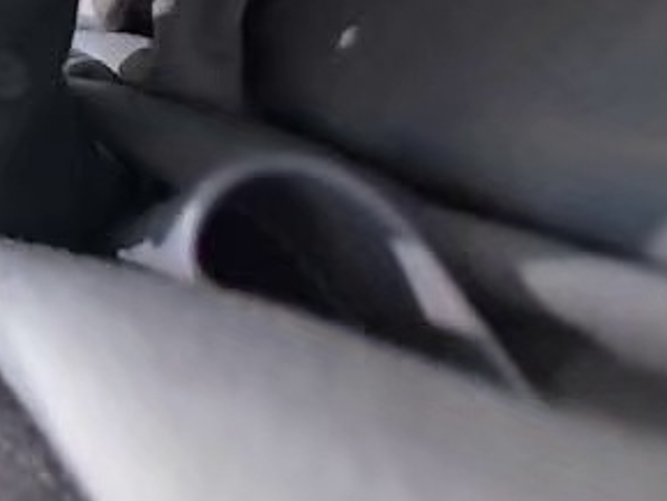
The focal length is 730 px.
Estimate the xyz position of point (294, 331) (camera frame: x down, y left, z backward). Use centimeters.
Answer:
(0.8, 0.4, -7.3)

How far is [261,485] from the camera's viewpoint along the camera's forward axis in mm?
60

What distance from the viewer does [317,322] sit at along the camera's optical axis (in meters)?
0.077

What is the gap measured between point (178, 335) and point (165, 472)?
0.54 inches

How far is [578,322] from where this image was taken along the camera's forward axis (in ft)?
0.258

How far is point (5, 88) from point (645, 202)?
59 millimetres

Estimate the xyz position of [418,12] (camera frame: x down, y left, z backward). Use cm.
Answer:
(-2.6, -0.9, -8.3)

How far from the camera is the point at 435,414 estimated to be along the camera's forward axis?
6.8 cm

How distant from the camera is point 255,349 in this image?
68mm

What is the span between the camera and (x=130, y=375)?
62 millimetres

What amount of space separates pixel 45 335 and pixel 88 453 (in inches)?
0.51

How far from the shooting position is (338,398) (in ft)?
0.219

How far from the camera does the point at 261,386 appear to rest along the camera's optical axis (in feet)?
0.214

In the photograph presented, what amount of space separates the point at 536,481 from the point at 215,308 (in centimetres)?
3.1

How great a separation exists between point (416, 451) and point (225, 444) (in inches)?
0.64

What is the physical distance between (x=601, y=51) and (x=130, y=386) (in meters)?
0.053

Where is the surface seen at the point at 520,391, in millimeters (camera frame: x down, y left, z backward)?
(13, -17, -75)

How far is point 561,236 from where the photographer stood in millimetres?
81
